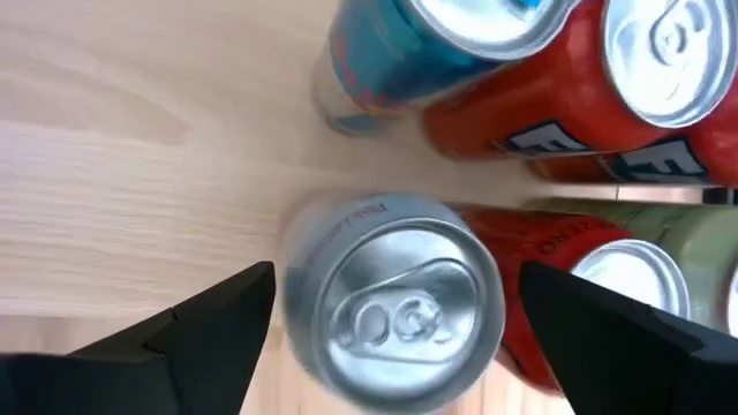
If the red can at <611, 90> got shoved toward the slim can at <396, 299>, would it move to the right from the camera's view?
no
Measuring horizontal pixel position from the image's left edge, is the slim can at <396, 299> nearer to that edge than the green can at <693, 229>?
yes
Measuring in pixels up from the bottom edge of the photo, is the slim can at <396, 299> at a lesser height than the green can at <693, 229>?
yes
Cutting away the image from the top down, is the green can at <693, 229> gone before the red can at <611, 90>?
no
